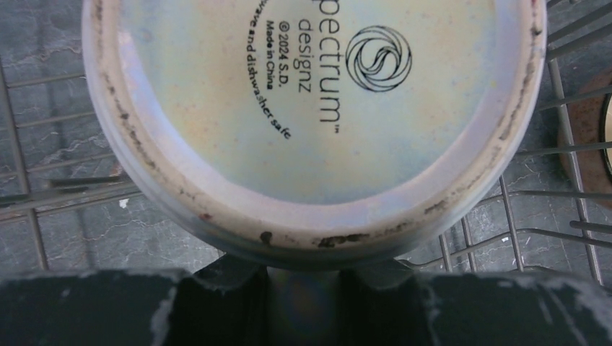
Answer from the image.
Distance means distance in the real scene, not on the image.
The Euclidean distance from the point at x=330, y=176 to the point at x=494, y=119 measures 0.037 m.
The point at x=475, y=265 lies at roughly 0.267 m from the camera.
Along the optical axis, the point at x=545, y=70 is offset behind the point at x=163, y=132 by 0.211 m.
Seen from the camera, the point at x=531, y=213 lies at a depth of 0.273 m.
